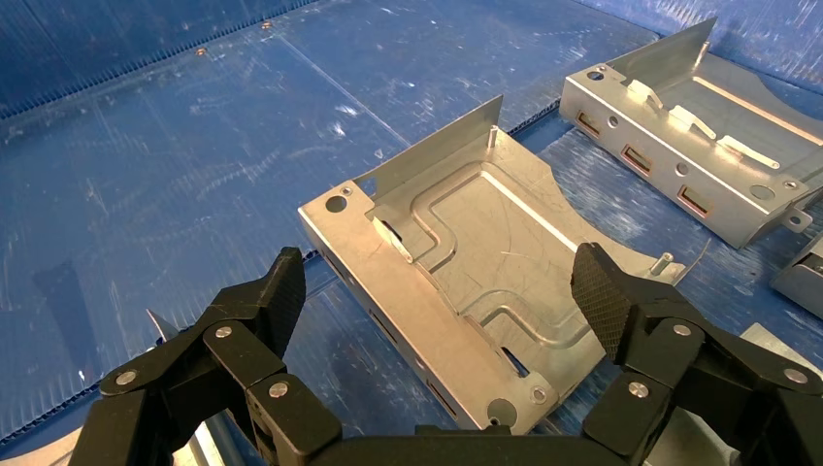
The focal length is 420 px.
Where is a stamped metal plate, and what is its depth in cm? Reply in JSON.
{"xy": [449, 249], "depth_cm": 18.6}
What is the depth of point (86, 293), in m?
0.188
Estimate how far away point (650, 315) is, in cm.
11.0
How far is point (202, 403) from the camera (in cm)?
10.2
